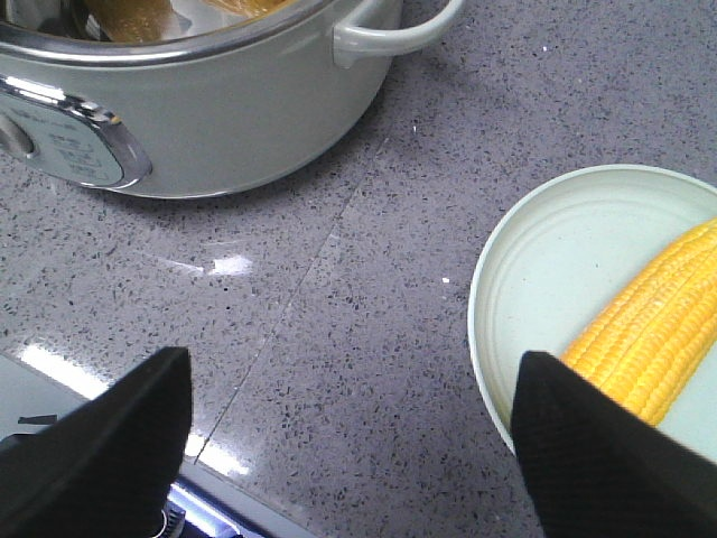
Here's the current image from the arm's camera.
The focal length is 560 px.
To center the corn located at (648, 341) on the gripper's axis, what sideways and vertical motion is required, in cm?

Right by 14.3 cm, then down by 6.7 cm.

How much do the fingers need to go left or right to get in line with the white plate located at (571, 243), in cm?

Right by 12.7 cm.

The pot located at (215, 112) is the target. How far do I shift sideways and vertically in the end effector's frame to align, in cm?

Left by 5.6 cm, then up by 4.2 cm.

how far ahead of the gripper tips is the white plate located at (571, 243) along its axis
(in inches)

Roughly 7.9 in.

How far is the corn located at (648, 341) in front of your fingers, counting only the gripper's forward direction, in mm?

Roughly 135 mm.

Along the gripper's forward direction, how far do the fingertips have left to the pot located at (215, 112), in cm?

Roughly 13.3 cm.

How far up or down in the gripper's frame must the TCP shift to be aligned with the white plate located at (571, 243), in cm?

Down by 4.1 cm.

